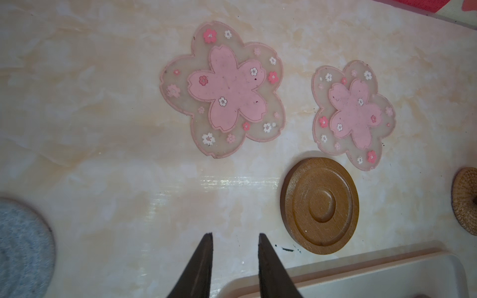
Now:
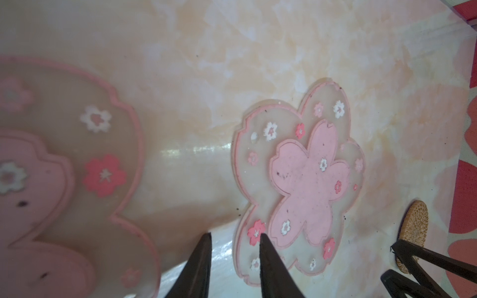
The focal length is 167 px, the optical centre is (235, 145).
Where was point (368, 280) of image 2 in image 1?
[418, 212]
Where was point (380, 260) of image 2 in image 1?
[430, 202]
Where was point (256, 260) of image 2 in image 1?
[324, 136]
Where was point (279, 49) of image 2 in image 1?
[331, 45]
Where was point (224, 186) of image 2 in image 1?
[308, 95]
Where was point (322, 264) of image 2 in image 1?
[367, 164]
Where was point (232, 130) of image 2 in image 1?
[311, 75]
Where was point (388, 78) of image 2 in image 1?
[406, 65]
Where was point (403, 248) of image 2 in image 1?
moved
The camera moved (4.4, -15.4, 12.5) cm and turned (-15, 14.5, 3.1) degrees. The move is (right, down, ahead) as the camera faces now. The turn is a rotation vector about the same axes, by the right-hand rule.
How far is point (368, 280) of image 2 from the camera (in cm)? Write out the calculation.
Match in image 1: (418, 212)
Lens distortion: small, but non-square pixels can throw off triangulation
Depth ~ 20.6 cm
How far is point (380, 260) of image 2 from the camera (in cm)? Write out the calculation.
Match in image 1: (430, 202)
Lens distortion: small, but non-square pixels can throw off triangulation
Depth ~ 21.7 cm
